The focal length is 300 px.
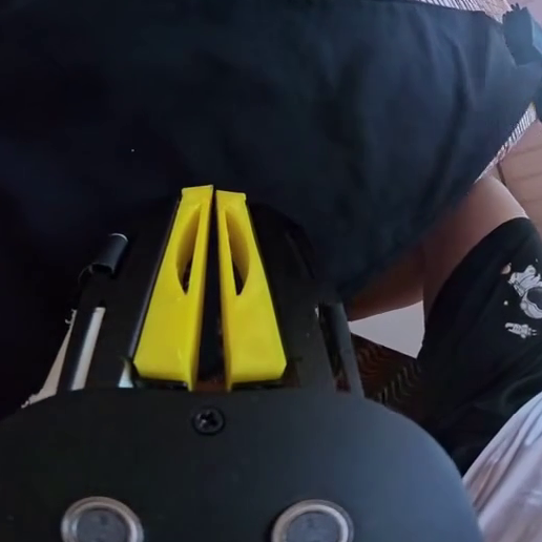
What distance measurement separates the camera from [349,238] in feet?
0.703

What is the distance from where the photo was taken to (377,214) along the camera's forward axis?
0.734 ft

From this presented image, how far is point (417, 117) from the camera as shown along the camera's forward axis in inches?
9.46

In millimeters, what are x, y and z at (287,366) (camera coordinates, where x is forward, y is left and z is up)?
(72, -4, -23)

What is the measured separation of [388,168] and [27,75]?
0.266 meters

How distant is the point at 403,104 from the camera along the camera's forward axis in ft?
0.760

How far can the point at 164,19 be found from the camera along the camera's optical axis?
0.441ft

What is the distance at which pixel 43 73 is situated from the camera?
108mm

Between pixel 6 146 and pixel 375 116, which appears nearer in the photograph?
pixel 6 146

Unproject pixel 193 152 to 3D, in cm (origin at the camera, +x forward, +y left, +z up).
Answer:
(15.9, 4.5, 6.8)

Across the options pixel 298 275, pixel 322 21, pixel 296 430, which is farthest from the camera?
pixel 322 21

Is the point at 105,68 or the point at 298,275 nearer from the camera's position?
the point at 298,275

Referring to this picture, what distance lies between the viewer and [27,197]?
0.120 meters

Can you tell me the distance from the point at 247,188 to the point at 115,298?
0.121 metres

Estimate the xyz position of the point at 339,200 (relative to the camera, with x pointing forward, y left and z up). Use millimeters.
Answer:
(205, -50, 48)

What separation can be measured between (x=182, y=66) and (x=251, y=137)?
64 millimetres

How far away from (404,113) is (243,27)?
0.538 feet

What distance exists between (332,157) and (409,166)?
0.277 ft

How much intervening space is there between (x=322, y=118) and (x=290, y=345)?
7.02 inches

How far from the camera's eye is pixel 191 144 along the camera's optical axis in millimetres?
157

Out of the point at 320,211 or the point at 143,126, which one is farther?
the point at 320,211

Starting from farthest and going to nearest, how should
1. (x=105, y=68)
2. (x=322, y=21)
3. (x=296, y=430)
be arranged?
(x=322, y=21) > (x=105, y=68) > (x=296, y=430)

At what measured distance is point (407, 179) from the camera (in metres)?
0.234
